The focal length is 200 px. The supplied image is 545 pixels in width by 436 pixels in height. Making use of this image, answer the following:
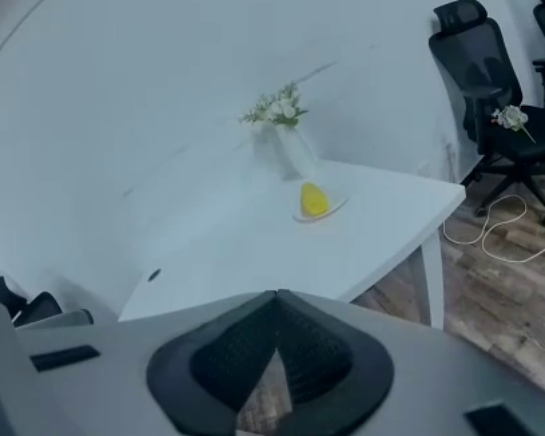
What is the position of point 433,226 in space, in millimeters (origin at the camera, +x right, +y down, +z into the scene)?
(250, 20, 266)

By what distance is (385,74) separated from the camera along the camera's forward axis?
2.464 ft

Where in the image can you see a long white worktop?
(249, 248)

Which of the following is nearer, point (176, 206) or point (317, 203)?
point (317, 203)

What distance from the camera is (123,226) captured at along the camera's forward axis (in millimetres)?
771

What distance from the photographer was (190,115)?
0.679 metres

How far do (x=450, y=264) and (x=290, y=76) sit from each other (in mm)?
1224

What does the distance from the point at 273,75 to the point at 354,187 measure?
56.5 centimetres

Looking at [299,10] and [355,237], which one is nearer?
[355,237]

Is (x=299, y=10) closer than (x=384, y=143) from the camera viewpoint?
Yes

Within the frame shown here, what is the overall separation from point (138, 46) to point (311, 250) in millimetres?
956

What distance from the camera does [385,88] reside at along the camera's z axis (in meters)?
0.776

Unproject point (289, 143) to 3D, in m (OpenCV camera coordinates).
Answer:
(0.057, -0.253, 0.654)

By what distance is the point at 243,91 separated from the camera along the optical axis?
0.684 metres

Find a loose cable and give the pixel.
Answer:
(510,221)

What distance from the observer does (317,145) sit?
812mm

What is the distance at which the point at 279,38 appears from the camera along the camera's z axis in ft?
2.055

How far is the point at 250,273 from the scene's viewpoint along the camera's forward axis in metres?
0.435

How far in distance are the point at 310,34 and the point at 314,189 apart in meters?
0.715
